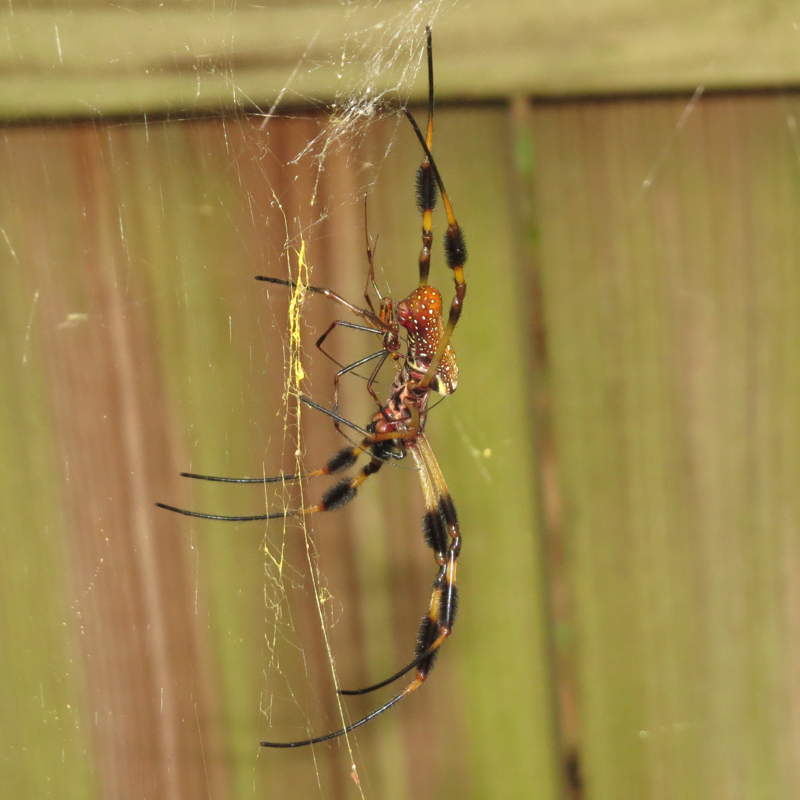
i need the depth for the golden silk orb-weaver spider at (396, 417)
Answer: ~0.141 m.
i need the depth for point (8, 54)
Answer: ~0.113 m.
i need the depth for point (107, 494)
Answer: ~0.127 m.
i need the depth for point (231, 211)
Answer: ~0.124 m.
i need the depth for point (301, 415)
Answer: ~0.134 m.
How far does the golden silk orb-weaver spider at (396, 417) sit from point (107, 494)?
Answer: ~0.043 m.
